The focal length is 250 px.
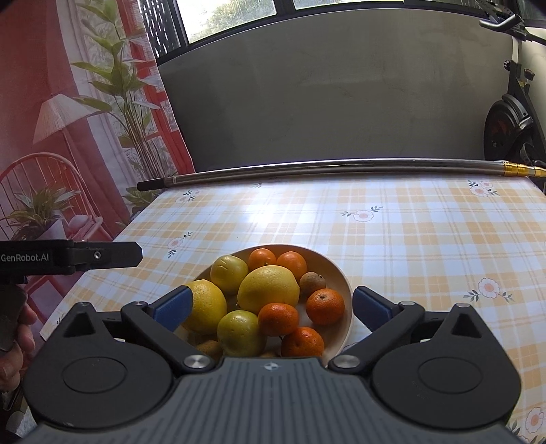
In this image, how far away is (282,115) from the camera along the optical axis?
1.437m

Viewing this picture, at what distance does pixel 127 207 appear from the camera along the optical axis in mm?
878

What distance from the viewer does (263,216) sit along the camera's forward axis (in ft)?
1.437

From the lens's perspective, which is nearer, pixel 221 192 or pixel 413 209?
pixel 413 209

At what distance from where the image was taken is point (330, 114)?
4.402 feet

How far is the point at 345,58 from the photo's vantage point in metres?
1.113

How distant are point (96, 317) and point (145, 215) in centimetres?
55.4

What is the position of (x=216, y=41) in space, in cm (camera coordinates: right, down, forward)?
(-32.9, -111.8, 123.0)

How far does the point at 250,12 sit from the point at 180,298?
1.740 meters

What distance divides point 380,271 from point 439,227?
0.405 ft

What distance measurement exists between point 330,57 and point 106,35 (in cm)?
109.6

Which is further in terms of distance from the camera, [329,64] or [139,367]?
[329,64]

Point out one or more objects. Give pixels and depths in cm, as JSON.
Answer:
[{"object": "printed curtain", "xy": [68, 137], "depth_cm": 61.4}, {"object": "pale wooden bowl", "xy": [341, 277], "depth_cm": 26.0}, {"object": "small brown fruit", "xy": [312, 283], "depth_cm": 26.4}]

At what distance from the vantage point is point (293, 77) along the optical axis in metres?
1.265

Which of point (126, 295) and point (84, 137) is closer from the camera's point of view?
point (126, 295)

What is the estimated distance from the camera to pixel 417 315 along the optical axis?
0.077 meters

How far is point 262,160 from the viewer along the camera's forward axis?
5.474 ft

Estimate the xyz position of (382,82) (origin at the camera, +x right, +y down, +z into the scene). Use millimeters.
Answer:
(597, -774, 1122)
